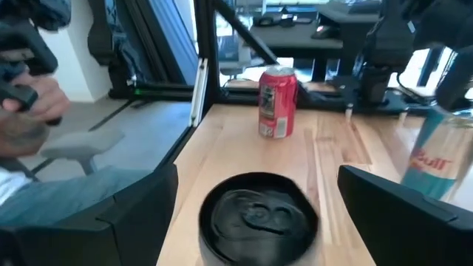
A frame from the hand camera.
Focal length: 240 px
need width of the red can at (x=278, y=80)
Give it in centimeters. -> ~6.3 cm
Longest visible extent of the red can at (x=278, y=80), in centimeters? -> ~12.4 cm
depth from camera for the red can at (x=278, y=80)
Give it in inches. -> ~15.1 in
